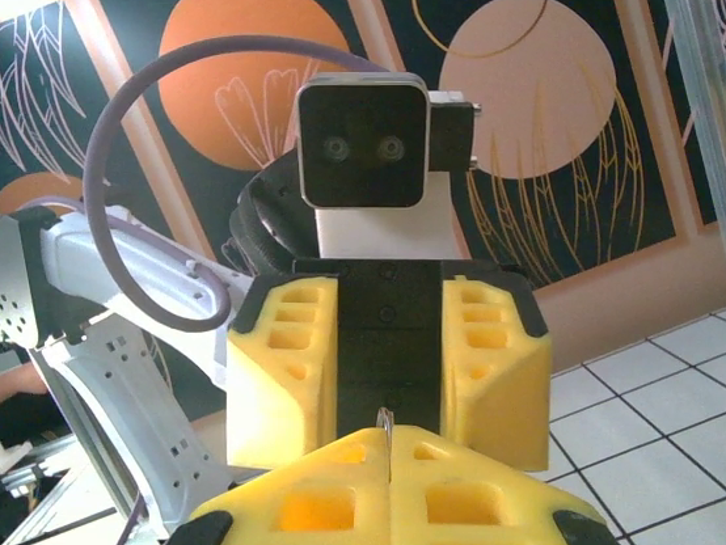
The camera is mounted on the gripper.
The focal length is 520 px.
I'm trying to tell which is farther from the camera, pixel (x=426, y=364) or pixel (x=712, y=321). pixel (x=712, y=321)
Where along the depth axis is pixel (x=130, y=351), counting from the camera, in metres? Round it. Digits only. 0.45
How far is pixel (x=426, y=364) from pixel (x=329, y=286), in metres? Round it. Digits only. 0.05
Compared with pixel (x=125, y=481), is pixel (x=277, y=322) closer to the camera? Yes
Pixel (x=653, y=182) is how far from the camera, in metres? Round it. Digits only. 0.75
Find the real distance, not the image one, between pixel (x=712, y=321) and pixel (x=277, y=322). Measure in metres. Round it. Digits only. 0.77
Tell me the distance from the viewpoint to pixel (x=329, y=286). Measure in metres. Round it. Digits only. 0.16
Let me check the distance from pixel (x=130, y=351) to pixel (x=653, y=182). Measure in metres. Round it. Digits only. 0.73
